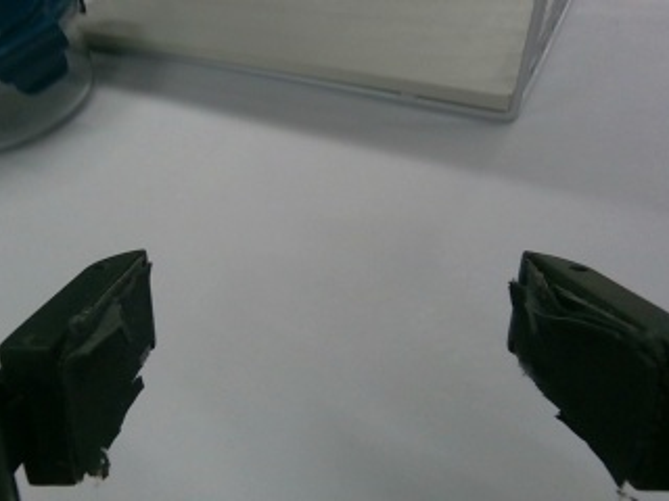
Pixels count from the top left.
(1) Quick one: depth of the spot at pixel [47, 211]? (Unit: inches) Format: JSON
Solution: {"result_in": 9.8}
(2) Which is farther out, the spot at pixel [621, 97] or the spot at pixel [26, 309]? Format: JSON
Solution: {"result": "spot at pixel [621, 97]"}
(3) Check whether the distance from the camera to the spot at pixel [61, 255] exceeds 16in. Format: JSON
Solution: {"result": false}
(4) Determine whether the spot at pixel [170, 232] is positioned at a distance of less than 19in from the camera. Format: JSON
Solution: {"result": true}
